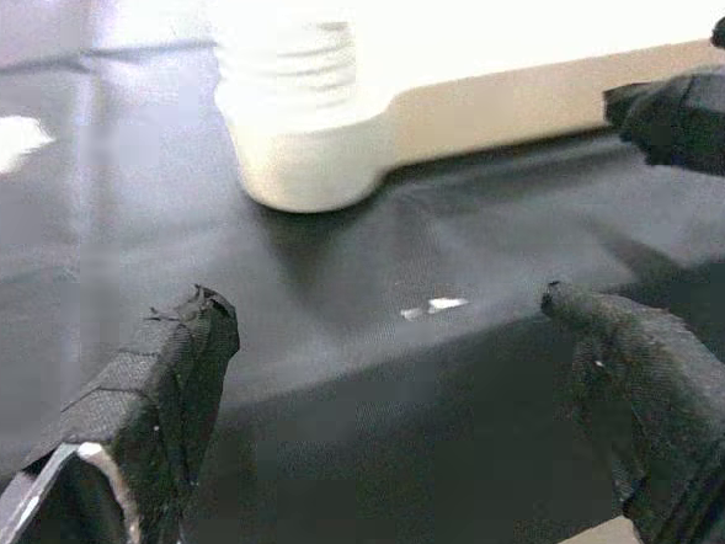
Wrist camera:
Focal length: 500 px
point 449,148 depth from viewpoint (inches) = 9
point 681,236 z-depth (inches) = 8
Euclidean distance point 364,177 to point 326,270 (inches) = 2
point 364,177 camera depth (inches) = 8
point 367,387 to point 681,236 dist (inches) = 5
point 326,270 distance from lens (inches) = 8
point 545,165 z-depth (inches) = 9
